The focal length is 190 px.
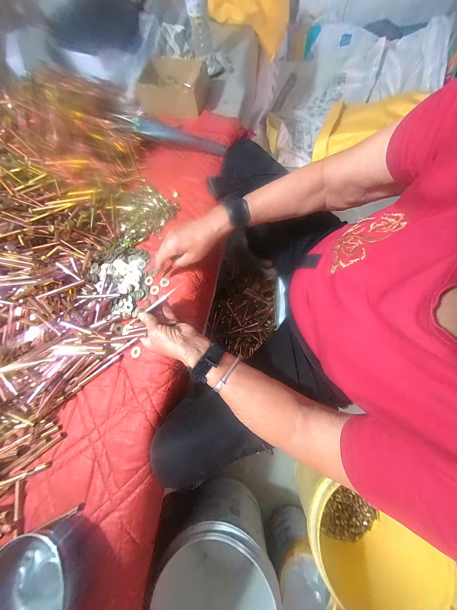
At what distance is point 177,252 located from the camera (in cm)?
34.6

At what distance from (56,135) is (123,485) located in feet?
2.593

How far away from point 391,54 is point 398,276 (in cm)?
164.2

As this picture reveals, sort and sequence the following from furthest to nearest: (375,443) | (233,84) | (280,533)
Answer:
(233,84) > (280,533) > (375,443)

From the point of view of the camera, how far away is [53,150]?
501 mm

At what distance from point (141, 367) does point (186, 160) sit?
539 millimetres

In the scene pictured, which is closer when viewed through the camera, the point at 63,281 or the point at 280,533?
the point at 63,281

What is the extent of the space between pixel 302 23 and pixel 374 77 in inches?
20.60

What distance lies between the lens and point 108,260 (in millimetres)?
435

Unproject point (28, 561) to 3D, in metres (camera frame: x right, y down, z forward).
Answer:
(-0.304, 0.390, 0.293)

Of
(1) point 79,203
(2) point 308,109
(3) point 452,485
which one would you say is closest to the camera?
(3) point 452,485

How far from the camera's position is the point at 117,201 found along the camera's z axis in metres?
0.492

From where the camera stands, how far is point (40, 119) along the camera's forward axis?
49.1cm

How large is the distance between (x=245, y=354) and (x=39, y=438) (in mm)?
541

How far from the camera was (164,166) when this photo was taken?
0.532 metres

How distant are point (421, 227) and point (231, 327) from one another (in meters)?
0.557

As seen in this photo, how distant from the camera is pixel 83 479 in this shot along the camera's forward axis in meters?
0.323

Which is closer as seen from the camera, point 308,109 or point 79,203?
point 79,203

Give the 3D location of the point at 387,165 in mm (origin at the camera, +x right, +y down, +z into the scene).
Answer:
(181, -160, 221)

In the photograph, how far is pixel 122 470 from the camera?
1.043 feet

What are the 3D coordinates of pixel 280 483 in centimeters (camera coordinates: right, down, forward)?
(19.2, 65.4, 70.7)

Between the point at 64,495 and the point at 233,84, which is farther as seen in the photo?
the point at 233,84

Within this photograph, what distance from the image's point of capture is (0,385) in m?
0.345
